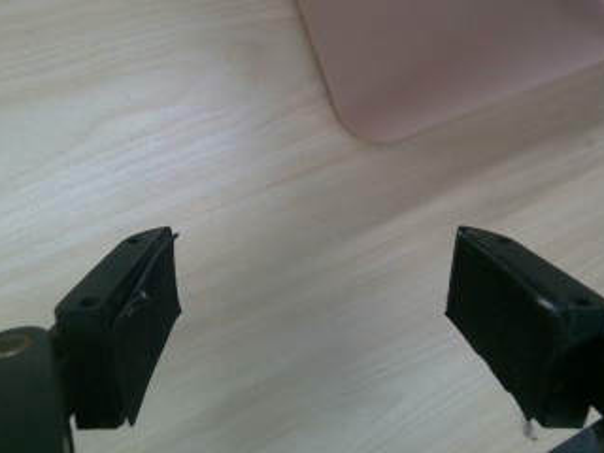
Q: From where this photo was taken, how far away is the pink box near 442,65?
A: about 12.6cm
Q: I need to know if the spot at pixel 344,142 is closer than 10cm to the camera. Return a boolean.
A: false
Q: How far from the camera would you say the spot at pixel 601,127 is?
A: about 24.9cm
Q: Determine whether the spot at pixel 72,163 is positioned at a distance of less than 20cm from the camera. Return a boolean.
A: true
